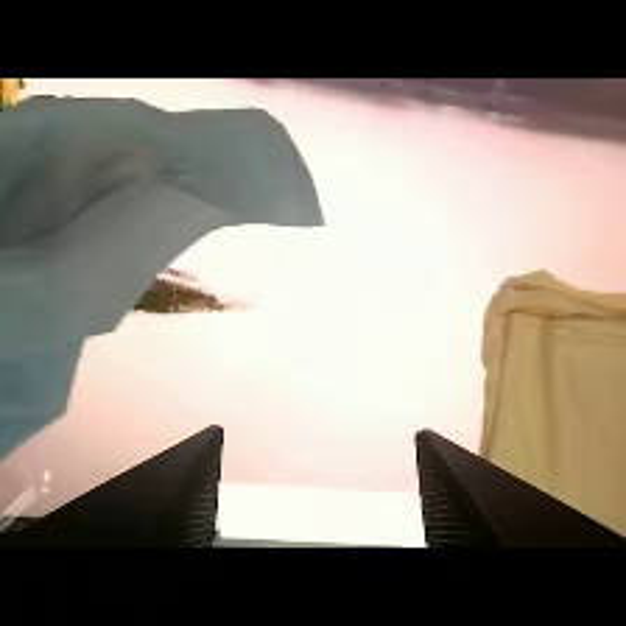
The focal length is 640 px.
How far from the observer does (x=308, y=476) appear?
0.546 meters

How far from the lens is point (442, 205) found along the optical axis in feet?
1.800

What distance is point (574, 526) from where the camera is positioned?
0.354 feet

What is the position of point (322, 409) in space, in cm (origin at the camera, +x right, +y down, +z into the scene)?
(4.2, 5.2, 54.4)

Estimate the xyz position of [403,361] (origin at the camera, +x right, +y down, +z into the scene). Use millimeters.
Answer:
(113, 12, 553)

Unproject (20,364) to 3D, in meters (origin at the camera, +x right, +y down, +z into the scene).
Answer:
(-0.192, 0.013, 0.488)

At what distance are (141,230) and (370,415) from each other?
0.244m

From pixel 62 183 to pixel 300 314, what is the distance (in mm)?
211

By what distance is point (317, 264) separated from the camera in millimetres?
534

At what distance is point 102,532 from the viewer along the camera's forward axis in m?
0.105

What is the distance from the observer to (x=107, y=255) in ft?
1.616

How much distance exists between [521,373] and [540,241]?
4.67 inches

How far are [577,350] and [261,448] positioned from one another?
278 mm

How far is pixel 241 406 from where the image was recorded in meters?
0.532

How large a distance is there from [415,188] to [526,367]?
17.8 centimetres

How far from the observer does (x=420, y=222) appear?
0.547 meters

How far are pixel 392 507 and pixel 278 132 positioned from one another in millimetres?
331

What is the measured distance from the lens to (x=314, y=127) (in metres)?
0.526
